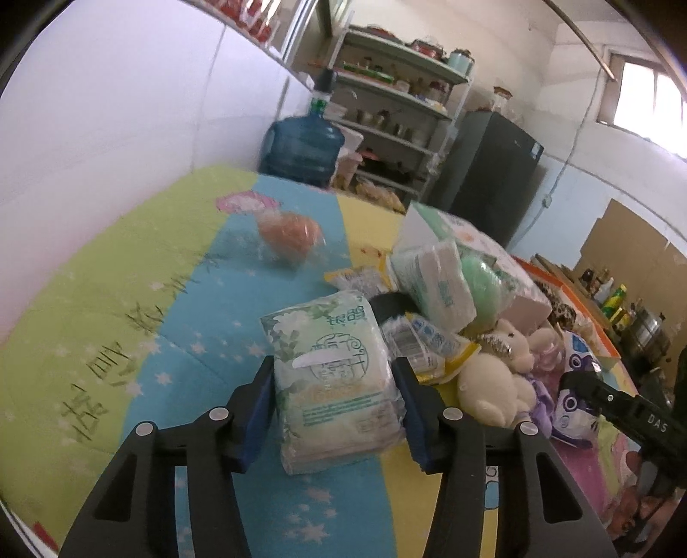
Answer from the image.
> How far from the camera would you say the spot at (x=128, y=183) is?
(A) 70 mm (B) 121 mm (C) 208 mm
C
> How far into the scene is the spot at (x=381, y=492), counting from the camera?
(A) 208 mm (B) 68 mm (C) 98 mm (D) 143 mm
C
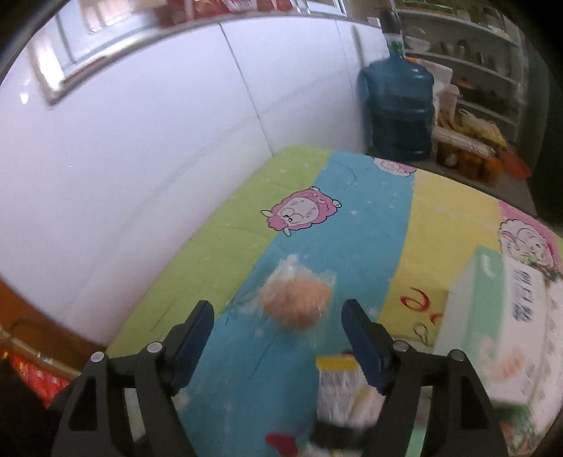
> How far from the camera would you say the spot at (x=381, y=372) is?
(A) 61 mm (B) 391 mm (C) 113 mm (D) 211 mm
A
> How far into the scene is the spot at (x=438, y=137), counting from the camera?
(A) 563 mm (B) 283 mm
A
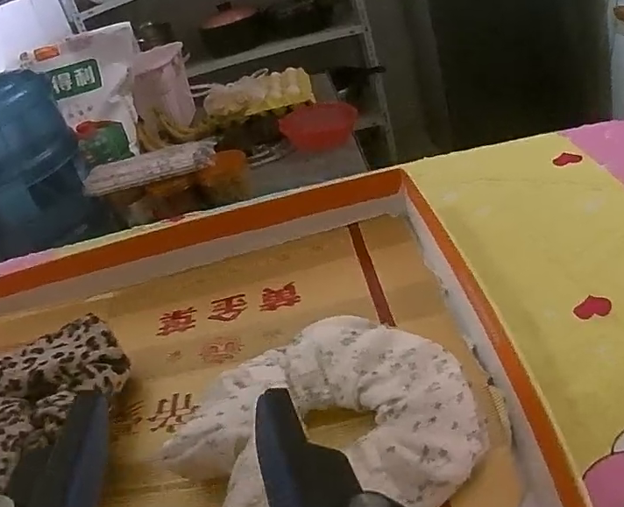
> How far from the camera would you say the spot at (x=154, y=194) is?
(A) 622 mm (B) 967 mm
B
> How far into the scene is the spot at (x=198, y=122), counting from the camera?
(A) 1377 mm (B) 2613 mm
A
